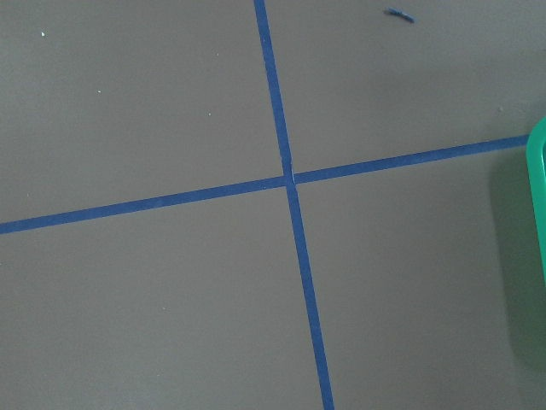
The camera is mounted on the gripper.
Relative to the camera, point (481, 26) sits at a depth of 371 mm.
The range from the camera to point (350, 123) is 371 mm.
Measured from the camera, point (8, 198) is 368 mm away.
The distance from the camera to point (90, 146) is 368 mm.
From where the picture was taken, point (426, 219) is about 372 mm away.
